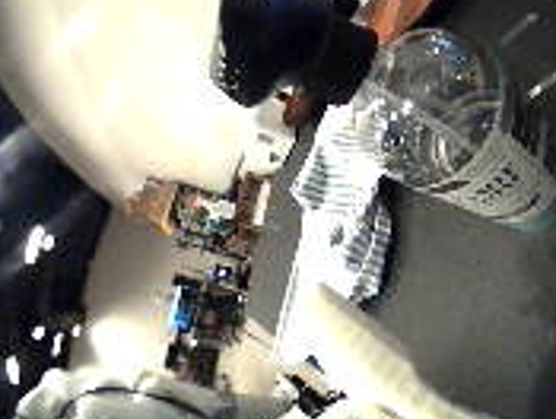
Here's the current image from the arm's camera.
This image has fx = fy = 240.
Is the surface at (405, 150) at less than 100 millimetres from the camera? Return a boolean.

true

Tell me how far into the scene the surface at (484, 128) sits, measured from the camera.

5.9 centimetres

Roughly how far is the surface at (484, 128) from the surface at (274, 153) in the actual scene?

89.3 centimetres

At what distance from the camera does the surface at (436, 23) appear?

23.8 centimetres

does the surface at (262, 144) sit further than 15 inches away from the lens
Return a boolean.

true

